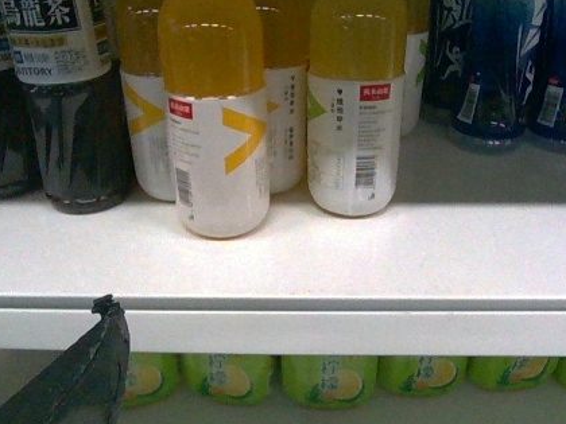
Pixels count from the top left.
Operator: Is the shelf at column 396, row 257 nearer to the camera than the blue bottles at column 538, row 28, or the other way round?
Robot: The shelf
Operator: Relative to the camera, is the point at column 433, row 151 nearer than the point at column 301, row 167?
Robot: No
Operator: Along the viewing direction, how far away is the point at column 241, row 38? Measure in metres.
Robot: About 0.312 m
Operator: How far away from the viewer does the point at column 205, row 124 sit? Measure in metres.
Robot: About 0.323 m
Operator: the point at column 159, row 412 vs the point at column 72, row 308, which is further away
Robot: The point at column 159, row 412
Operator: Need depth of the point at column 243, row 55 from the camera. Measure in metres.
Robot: About 0.316 m
